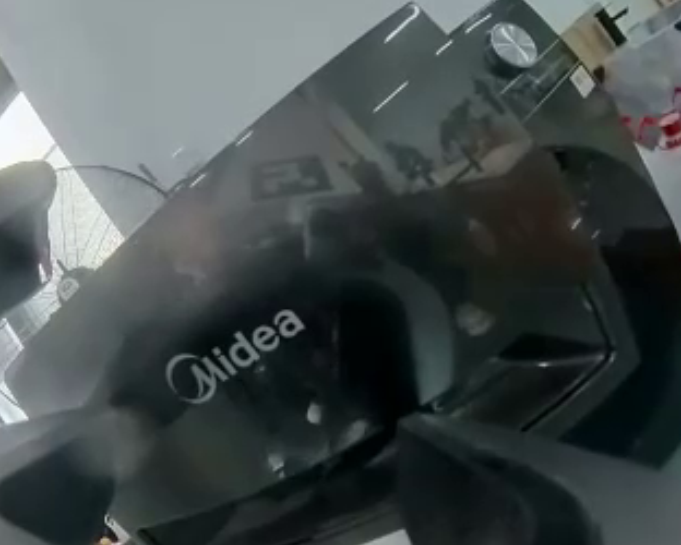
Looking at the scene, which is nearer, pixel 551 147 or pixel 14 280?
pixel 14 280

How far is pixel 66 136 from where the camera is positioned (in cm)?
95.1

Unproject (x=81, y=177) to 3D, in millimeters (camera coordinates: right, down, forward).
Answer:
(-973, -369, 980)

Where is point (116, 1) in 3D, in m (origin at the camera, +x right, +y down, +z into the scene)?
(-0.861, -1.151, 0.908)

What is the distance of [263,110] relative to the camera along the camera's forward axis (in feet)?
3.455

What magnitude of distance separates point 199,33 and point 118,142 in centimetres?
52.4

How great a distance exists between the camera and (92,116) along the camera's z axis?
0.960 metres

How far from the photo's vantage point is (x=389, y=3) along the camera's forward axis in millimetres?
1072

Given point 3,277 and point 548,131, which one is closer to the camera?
point 3,277

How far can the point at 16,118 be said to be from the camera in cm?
117.2

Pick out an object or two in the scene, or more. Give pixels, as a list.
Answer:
- dark slab (217, 517)
- Midea logo (234, 345)

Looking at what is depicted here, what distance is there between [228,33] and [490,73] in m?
1.074

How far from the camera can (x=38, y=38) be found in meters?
0.865

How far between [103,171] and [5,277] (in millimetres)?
1117

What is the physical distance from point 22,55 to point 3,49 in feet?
0.583

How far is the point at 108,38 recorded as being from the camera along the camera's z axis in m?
0.926

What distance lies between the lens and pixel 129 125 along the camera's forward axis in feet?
3.242
